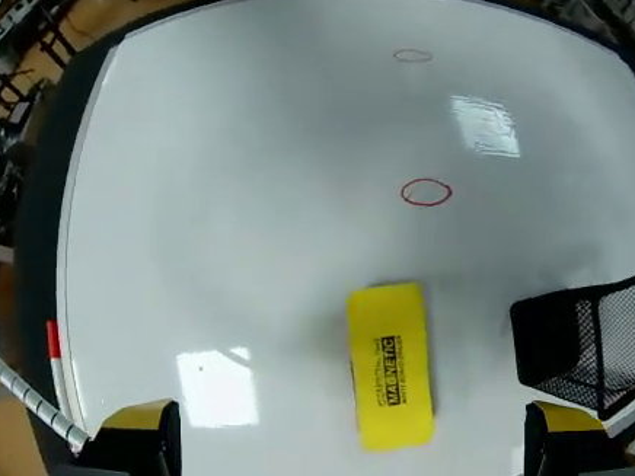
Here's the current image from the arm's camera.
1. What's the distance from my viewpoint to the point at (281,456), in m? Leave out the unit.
0.186
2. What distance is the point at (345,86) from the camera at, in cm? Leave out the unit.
25.7
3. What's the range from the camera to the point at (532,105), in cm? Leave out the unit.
25.0
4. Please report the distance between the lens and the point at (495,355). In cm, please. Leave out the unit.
19.5
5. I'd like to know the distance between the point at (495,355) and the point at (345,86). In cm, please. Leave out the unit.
26.3
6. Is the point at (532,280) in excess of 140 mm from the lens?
yes
